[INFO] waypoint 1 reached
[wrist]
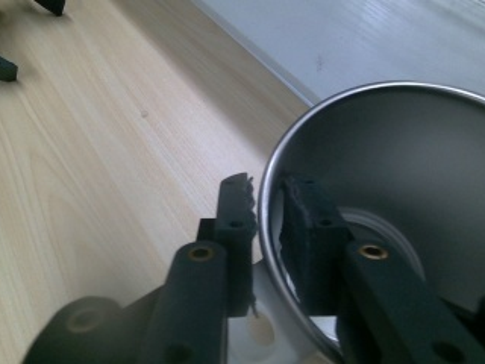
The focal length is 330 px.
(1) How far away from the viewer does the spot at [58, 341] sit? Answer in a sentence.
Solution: Seen from the camera, the spot at [58, 341] lies at a depth of 5.1 cm.
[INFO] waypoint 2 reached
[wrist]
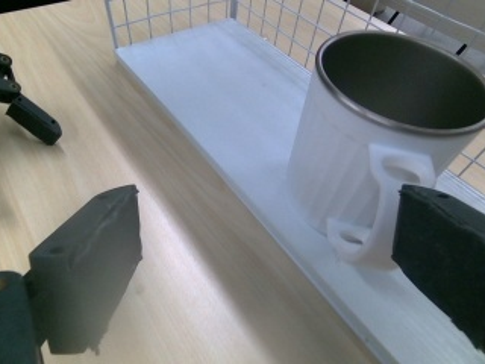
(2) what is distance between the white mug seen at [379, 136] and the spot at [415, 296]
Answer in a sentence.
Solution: Between the white mug seen at [379, 136] and the spot at [415, 296], the distance is 11.3 cm.
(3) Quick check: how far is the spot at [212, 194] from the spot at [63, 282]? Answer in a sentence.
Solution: Measured in 3D, the distance from the spot at [212, 194] to the spot at [63, 282] is 18.8 cm.
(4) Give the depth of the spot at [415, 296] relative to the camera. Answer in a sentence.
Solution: The z-distance from the camera to the spot at [415, 296] is 19.7 cm.
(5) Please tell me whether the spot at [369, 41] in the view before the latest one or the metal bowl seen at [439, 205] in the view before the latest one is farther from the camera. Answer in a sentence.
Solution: Of the spot at [369, 41] in the view before the latest one and the metal bowl seen at [439, 205] in the view before the latest one, the camera is farther from the spot at [369, 41] in the view before the latest one.
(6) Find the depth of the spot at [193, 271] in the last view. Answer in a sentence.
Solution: In camera coordinates, the spot at [193, 271] in the last view has a depth of 21.2 cm.
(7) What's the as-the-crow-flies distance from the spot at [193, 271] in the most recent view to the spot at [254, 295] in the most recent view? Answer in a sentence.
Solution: The spot at [193, 271] in the most recent view and the spot at [254, 295] in the most recent view sit about 4.1 cm from each other.
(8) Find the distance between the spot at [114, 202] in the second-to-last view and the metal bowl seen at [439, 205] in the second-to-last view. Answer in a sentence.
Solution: The distance of the spot at [114, 202] in the second-to-last view from the metal bowl seen at [439, 205] in the second-to-last view is about 17.8 cm.
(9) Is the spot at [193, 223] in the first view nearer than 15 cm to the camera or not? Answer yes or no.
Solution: no
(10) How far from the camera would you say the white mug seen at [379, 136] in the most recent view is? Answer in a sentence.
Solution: Relative to the camera, the white mug seen at [379, 136] in the most recent view sits at a depth of 14.2 cm.
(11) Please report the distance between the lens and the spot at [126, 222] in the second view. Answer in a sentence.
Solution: Along the camera's viewing axis, the spot at [126, 222] in the second view is 8.7 cm out.
